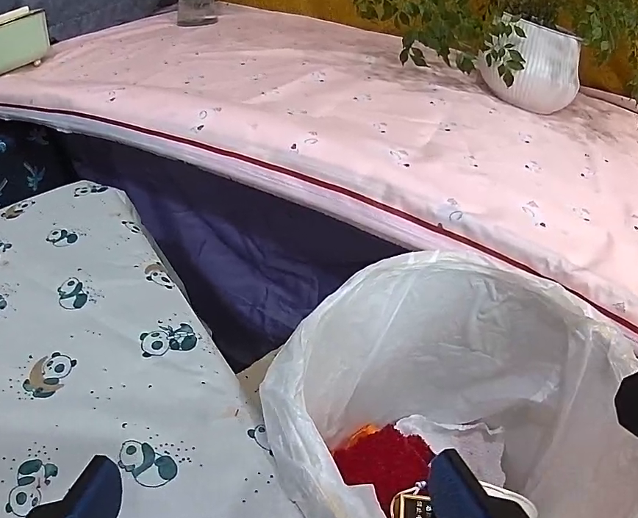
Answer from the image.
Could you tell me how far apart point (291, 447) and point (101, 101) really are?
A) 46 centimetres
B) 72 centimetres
A) 46 centimetres
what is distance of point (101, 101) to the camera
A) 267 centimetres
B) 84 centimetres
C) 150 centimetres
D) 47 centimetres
D) 47 centimetres
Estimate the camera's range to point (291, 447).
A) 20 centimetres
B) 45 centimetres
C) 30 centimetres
A) 20 centimetres
